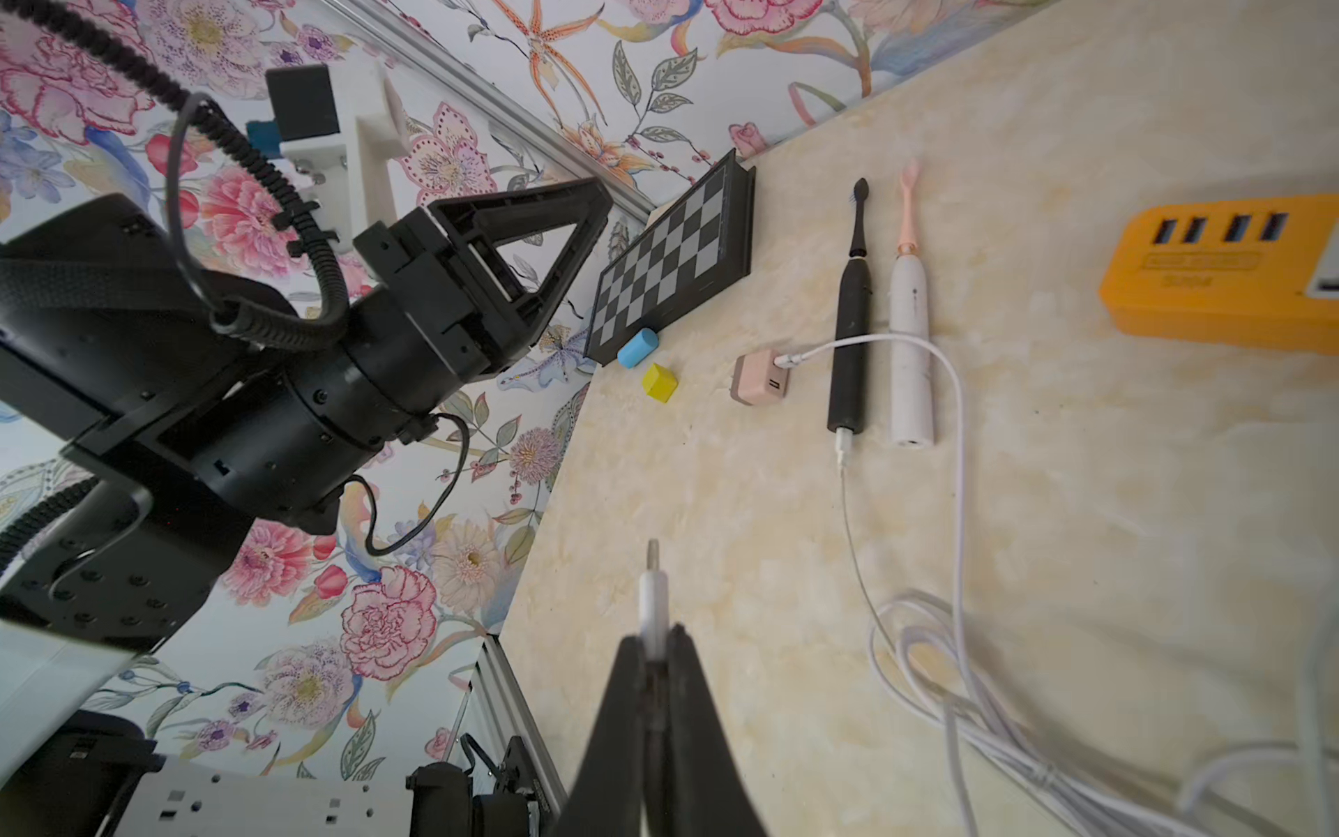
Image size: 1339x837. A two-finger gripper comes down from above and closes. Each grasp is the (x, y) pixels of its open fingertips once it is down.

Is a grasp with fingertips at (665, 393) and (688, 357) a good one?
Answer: No

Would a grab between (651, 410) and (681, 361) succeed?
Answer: Yes

